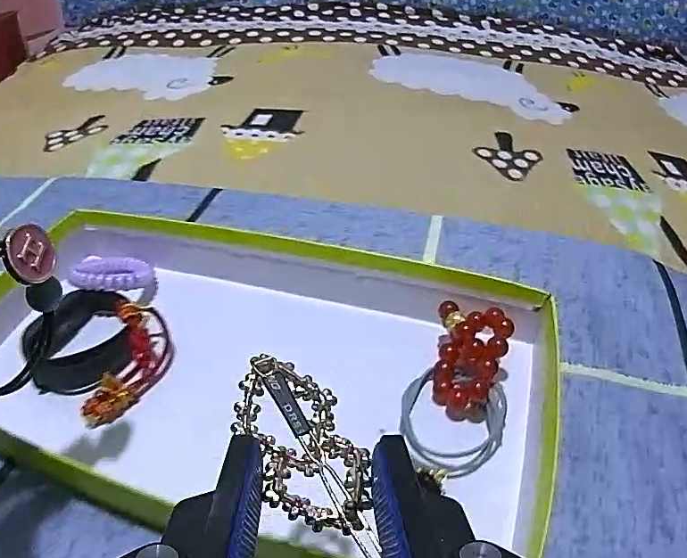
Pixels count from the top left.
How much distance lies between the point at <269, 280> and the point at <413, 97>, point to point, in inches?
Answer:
Approx. 21.8 in.
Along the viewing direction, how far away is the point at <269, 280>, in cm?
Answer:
Approx. 29.2 cm.
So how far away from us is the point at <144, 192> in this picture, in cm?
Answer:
Approx. 38.5 cm.
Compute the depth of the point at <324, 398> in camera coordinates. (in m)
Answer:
Approx. 0.135 m.
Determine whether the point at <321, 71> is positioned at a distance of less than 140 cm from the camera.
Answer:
Yes.
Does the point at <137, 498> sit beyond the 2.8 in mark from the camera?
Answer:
Yes.
